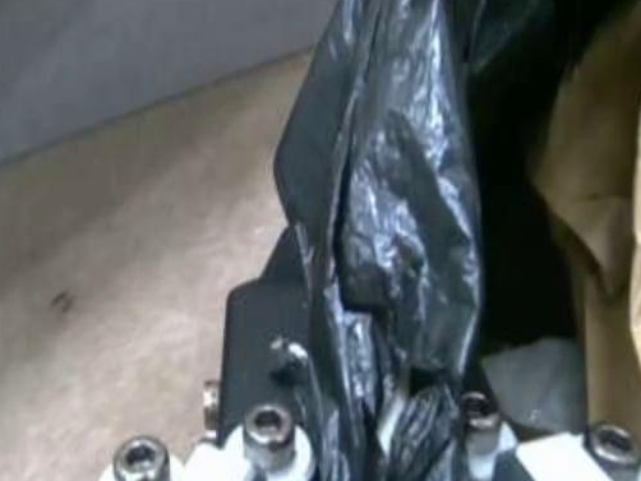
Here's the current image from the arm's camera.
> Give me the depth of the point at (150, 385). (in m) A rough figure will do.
approximately 0.44 m
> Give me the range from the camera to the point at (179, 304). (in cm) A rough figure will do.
approximately 47 cm
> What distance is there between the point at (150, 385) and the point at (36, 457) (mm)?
approximately 88 mm
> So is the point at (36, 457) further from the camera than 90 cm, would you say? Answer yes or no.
no
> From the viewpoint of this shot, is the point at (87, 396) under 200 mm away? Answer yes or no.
no
